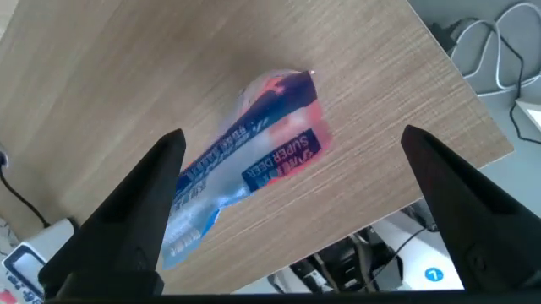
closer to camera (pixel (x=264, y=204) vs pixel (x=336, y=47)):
pixel (x=336, y=47)
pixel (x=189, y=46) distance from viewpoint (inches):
12.3
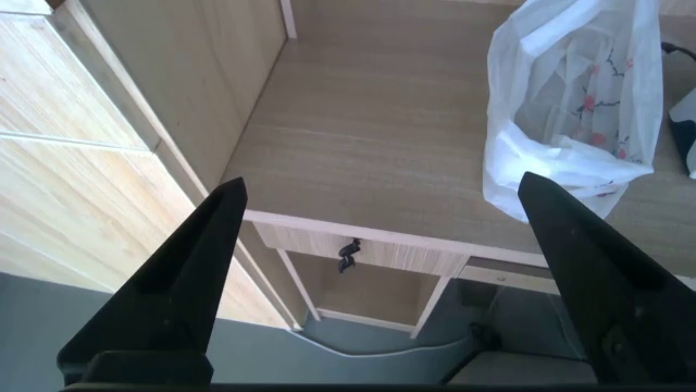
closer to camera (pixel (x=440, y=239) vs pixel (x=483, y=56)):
pixel (x=440, y=239)
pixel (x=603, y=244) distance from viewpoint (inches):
3.5
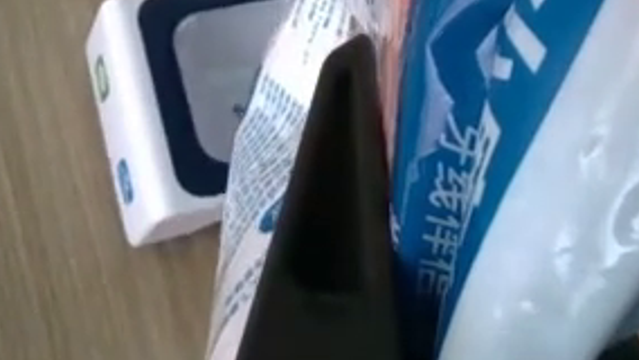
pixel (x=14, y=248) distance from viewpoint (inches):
11.7
